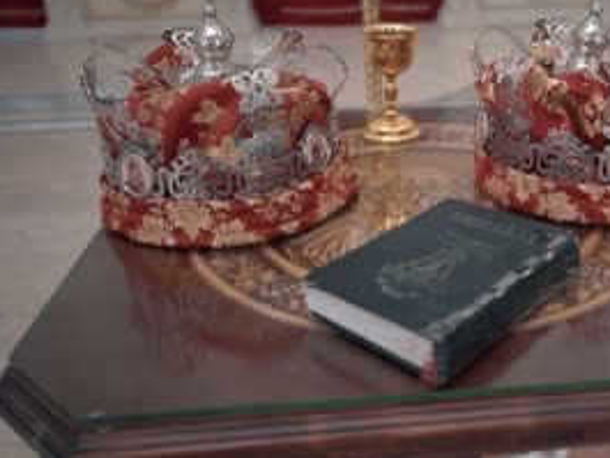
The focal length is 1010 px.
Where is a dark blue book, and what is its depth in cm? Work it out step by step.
Position in the image: (443, 286)
Edges: (314, 314), (578, 249)
Apparent span = √((578 - 314)² + (314 - 249)²) = 272 px
True span ≈ 20.5 cm
Depth = focal length · true span / apparent span = 1010 · 20.5 / 272 = 76.1 cm
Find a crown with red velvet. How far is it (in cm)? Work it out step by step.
Position in the image: (217, 136)
Edges: (97, 127), (346, 150)
Apparent span = √((346 - 97)² + (150 - 127)²) = 250 px
True span ≈ 21.8 cm
Depth = focal length · true span / apparent span = 1010 · 21.8 / 250 = 88.1 cm
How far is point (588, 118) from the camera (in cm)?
90.6
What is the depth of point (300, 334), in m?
0.765
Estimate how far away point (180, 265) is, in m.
0.858
